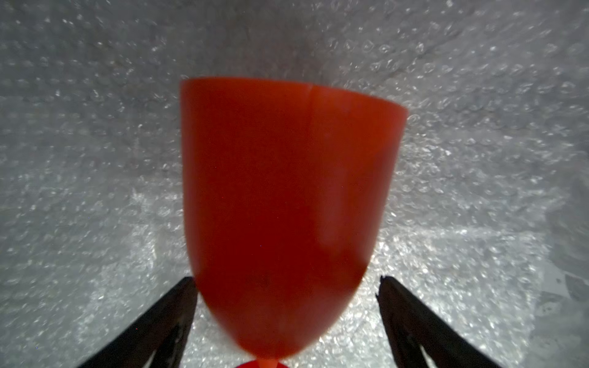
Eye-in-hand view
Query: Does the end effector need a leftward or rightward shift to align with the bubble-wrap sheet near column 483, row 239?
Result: right
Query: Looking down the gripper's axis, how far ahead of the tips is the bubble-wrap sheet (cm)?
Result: 4.1
